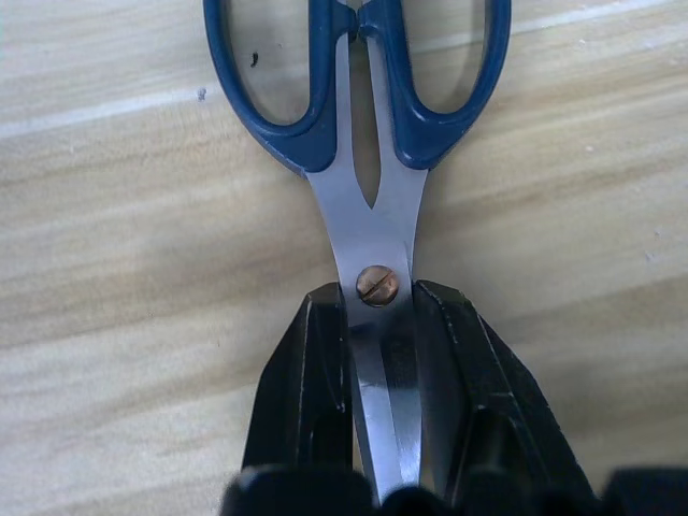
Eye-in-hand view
**Not the pixel distance, the real one: how far is point (624, 291) from point (74, 223)?
(1) 8.6 inches
(2) 4.0 inches
(3) 5.8 inches**
(3) 5.8 inches

**how far is point (561, 190) from point (447, 125) in real life
(1) 1.5 inches
(2) 2.2 inches**
(1) 1.5 inches

**Please report the distance between the lens and point (627, 291).
(1) 2.5 inches
(2) 4.4 inches**
(2) 4.4 inches

**Tell me how far into the scene point (624, 291) sits, measured from the camera.
(1) 7.4 inches
(2) 4.4 inches**
(2) 4.4 inches

**Along the viewing direction, how far away is point (357, 227)?
(1) 4.0 inches
(2) 2.6 inches**
(1) 4.0 inches

**please estimate depth for point (561, 190)
(1) 0.9 inches
(2) 1.6 inches
(3) 4.5 inches
(4) 2.7 inches**
(3) 4.5 inches

